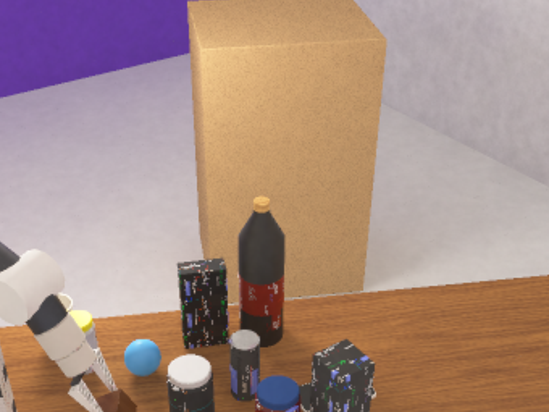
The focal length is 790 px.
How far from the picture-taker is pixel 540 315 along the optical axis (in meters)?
1.64

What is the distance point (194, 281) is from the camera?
1.46 metres

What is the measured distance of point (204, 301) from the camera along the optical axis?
1485mm

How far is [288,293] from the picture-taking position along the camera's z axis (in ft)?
9.52

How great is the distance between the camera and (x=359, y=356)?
1.23 metres

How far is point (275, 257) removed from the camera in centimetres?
144.3

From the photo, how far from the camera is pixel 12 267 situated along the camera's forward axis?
1.17 metres

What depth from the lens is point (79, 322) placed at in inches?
56.04

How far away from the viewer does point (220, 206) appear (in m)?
2.66
